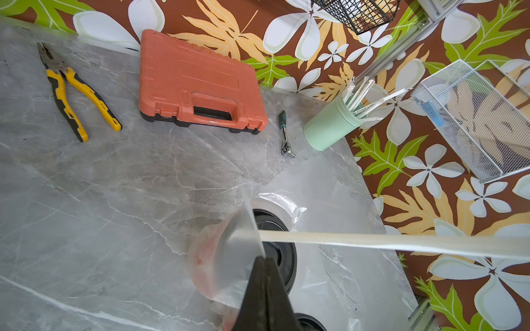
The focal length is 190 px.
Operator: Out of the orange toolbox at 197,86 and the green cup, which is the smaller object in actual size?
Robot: The green cup.
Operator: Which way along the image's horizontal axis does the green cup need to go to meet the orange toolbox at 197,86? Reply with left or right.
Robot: Left.
